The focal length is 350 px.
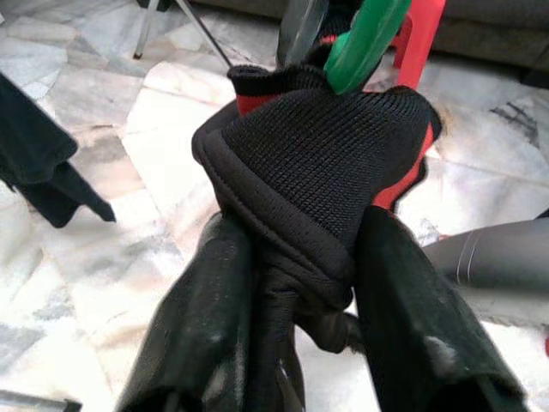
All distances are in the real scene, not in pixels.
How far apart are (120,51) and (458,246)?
138.5cm

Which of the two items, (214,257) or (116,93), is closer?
(214,257)

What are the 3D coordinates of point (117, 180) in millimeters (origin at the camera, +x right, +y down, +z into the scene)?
(-476, -74, 1025)

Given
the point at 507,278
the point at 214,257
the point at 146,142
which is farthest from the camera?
the point at 146,142

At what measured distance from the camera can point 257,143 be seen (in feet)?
0.26

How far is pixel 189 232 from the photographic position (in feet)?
3.11

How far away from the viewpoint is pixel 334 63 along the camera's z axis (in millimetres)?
75

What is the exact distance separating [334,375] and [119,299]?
1.787 ft

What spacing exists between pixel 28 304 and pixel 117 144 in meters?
0.51

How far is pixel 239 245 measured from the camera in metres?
0.07

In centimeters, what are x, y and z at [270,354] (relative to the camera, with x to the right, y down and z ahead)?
(-0.1, 3.3, 7.6)

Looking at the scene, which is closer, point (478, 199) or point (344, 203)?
point (344, 203)

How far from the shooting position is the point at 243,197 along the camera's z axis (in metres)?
0.08

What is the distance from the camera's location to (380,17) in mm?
62

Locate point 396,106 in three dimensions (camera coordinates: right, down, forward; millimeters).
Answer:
(29, -24, 84)

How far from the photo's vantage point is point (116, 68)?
1.27 m

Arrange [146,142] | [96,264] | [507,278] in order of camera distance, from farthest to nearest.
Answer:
[146,142] > [96,264] > [507,278]

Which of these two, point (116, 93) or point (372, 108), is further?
point (116, 93)

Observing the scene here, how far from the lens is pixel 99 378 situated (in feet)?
2.52

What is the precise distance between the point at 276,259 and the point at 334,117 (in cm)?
3.5

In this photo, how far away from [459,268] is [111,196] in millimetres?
930

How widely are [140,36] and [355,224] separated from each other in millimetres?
1427

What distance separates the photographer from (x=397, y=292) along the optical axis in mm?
63
